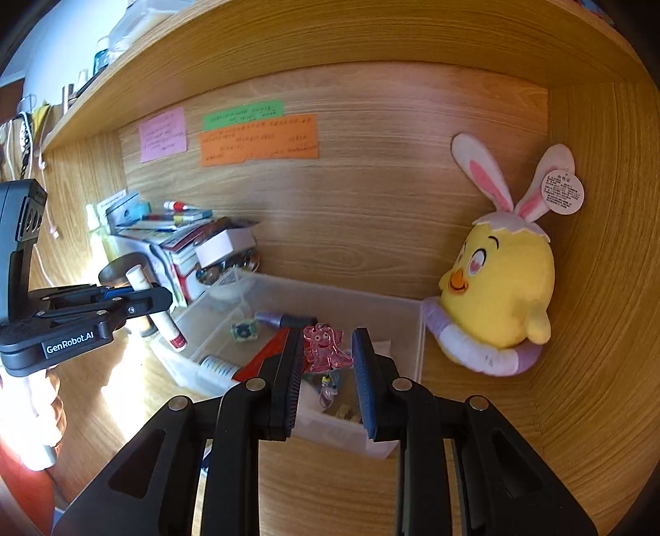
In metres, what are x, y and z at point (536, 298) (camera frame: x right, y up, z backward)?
(0.193, -0.023, -0.172)

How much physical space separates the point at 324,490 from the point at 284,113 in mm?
433

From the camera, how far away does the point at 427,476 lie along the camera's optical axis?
0.04 m

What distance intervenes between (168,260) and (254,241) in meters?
0.15

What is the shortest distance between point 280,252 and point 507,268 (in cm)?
33.2

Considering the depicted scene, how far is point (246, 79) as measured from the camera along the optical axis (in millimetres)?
275

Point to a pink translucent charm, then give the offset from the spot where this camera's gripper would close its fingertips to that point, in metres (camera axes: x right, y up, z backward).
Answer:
(326, 346), offset (-0.001, -0.003, -0.002)

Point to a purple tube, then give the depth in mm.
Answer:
(285, 318), 322 mm

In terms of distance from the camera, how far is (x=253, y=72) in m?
0.25

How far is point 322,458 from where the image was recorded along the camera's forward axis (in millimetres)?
190

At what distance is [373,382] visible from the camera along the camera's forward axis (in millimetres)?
79

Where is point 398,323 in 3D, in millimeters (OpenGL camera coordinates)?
(87, -60, -291)

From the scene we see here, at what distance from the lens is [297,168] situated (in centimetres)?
33.8

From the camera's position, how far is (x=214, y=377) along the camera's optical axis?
191mm

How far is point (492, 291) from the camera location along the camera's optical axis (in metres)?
0.20

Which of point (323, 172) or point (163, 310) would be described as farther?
point (323, 172)

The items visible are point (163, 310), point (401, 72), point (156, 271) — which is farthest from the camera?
point (156, 271)

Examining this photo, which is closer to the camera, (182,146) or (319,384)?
(319,384)

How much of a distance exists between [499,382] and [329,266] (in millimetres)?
302
